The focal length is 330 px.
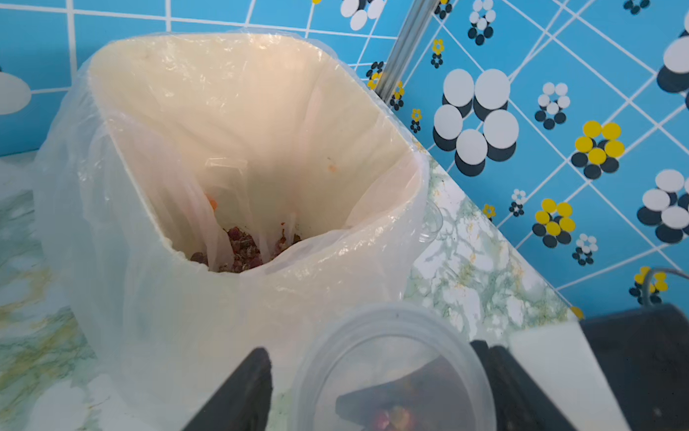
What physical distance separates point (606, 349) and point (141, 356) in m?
0.229

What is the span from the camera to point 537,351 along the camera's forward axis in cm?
9.4

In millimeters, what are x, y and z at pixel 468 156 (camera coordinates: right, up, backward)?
(298, 133, -755)

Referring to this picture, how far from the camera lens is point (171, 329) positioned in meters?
0.190

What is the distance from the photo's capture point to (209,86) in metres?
0.297

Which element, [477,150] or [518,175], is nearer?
[518,175]

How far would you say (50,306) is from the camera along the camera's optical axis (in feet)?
1.241

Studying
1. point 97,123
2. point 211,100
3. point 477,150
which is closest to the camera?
point 97,123

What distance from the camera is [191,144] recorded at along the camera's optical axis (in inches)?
13.03

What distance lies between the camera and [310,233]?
0.453 m

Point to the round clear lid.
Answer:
(393, 391)

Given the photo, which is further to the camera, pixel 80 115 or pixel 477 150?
pixel 477 150

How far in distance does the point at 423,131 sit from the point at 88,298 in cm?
74.5

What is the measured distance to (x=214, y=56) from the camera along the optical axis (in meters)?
0.285

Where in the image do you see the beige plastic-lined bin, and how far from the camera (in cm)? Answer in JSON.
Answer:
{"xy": [416, 186], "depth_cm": 26.4}

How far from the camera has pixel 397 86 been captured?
0.836m

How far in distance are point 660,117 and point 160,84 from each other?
0.689m

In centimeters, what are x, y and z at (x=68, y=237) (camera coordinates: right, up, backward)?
(-17.1, -1.1, -22.6)
